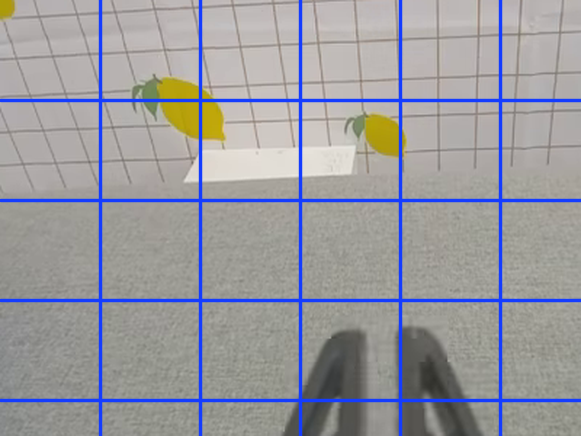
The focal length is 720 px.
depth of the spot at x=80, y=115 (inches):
39.4
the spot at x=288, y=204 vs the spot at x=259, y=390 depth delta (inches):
5.6
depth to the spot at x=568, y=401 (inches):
10.0
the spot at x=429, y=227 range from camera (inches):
14.8
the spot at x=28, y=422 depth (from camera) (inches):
11.3
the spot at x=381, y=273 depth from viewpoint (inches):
13.4
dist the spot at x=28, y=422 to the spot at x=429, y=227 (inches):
8.5
